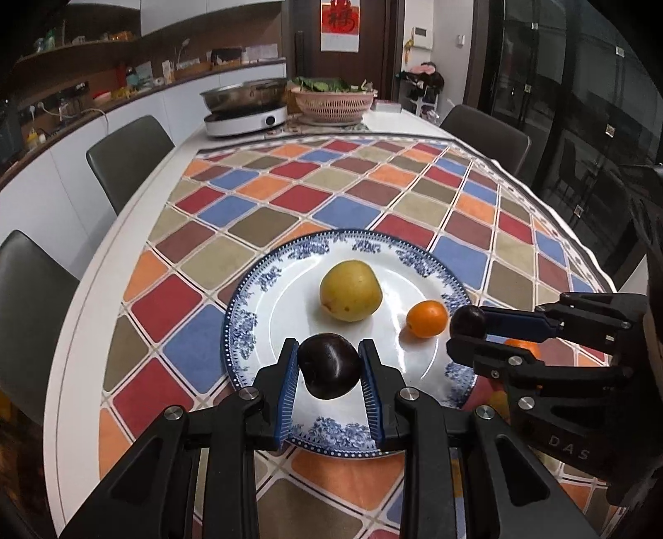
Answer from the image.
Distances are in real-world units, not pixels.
Input: How far do you reckon pixel column 335, row 142 is from pixel column 190, row 235?
Output: ~39.2 cm
Input: How far do you reckon pixel column 329, row 311 is from pixel column 142, row 234?
Output: ~31.8 cm
Input: How far do you reckon pixel column 178, row 129 is from pixel column 285, row 374?
Output: ~198.3 cm
Input: Find the depth of pixel column 329, row 311.
Output: ~19.6 cm
Input: pixel column 174, row 267 vs pixel column 142, row 234, which is further away
Output: pixel column 142, row 234
